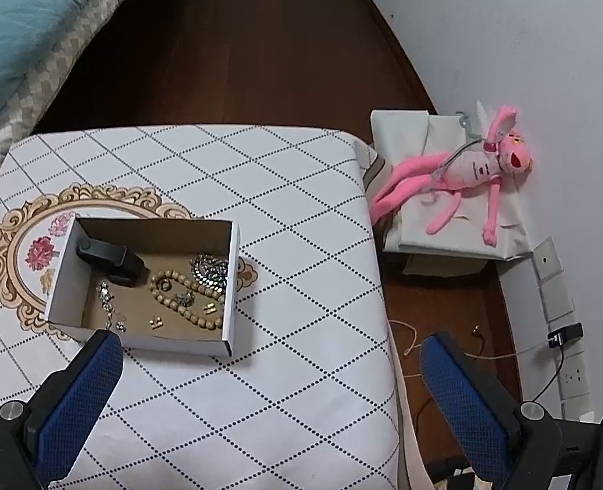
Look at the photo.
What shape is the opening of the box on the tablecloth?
The opening of the box is roughly rectangular.

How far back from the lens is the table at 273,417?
In this image, the depth of the table at 273,417 is roughly 324 millimeters.

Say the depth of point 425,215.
The distance between the lens and point 425,215 is 776 millimeters.

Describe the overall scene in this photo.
An open box holding jewelry and a black object sits on a table covered with a patterned white cloth. To the right, a pink plush toy lies on a white-covered surface beside a pale wall with outlets and cables. A dark reddish-brown floor is visible beyond the table.

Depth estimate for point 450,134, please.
Seen from the camera, point 450,134 lies at a depth of 881 millimeters.

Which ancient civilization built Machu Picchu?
Machu Picchu was built by the Inca civilization.

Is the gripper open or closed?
It is open.

